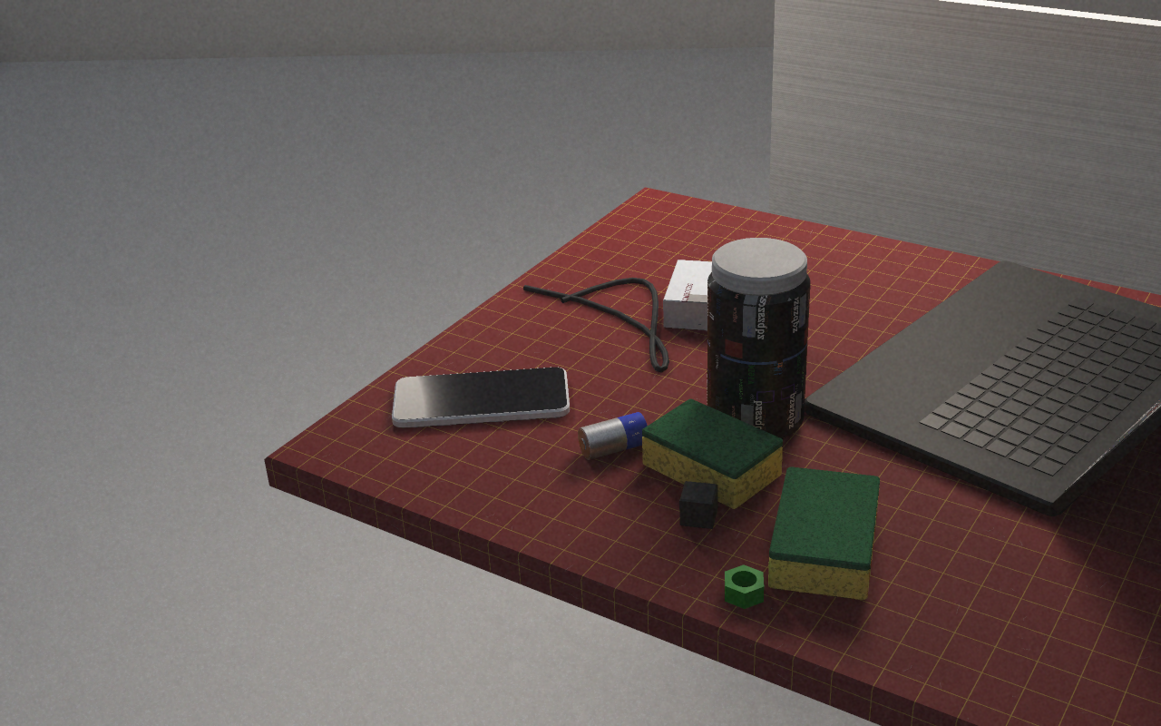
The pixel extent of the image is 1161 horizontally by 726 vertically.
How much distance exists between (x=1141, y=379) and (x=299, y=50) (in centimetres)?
423.2

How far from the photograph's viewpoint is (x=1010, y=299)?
122.1 centimetres

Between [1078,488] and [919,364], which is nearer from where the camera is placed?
[1078,488]

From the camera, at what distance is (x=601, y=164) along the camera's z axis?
3.913 m

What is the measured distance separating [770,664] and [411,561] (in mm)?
1589

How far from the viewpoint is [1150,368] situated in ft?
3.636

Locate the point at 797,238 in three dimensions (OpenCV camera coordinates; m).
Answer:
(0.220, -0.126, 1.376)

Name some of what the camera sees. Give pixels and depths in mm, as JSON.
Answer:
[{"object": "phone", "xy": [481, 397], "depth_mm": 1125}]

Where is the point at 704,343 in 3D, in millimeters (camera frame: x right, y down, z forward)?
(110, -17, 1202)

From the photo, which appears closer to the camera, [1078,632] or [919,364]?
[1078,632]

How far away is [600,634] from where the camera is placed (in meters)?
2.211

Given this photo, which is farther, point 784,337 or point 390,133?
point 390,133

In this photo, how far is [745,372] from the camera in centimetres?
102.5

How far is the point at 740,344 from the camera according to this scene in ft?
3.329

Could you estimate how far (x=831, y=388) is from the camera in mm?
1106

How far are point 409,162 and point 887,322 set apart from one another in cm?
293.0

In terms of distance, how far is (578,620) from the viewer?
224.3 cm

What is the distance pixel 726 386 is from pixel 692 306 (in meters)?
0.183
